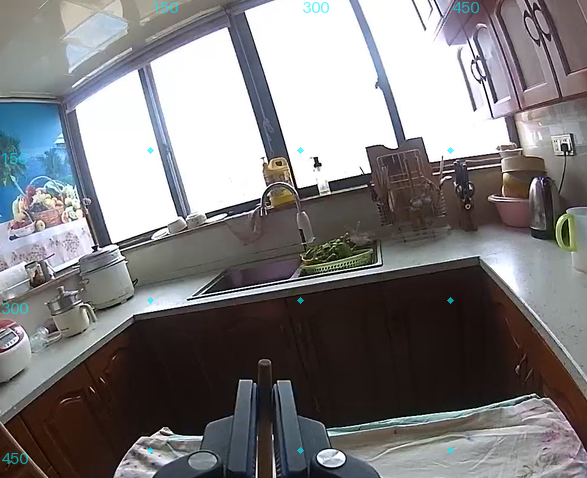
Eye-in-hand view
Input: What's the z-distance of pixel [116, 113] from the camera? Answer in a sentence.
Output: Pixel [116, 113] lies at roughly 2.09 m from the camera.
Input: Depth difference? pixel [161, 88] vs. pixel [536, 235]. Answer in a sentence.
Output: Seen from the camera, pixel [161, 88] lies further off than pixel [536, 235] by about 0.89 m.
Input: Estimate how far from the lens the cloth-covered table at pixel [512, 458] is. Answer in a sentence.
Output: The cloth-covered table at pixel [512, 458] appears at a camera distance of 0.37 m.
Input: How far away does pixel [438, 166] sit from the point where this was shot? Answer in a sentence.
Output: The estimated depth of pixel [438, 166] from the camera is 1.49 m.
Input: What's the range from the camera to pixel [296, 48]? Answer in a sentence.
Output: The camera depth at pixel [296, 48] is 1.81 m.
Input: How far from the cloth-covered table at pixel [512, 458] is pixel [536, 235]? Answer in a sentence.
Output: A string stretched from pixel [536, 235] to the cloth-covered table at pixel [512, 458] would measure 1.02 m.
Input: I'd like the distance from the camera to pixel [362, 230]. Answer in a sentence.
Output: Pixel [362, 230] lies at roughly 1.67 m from the camera.
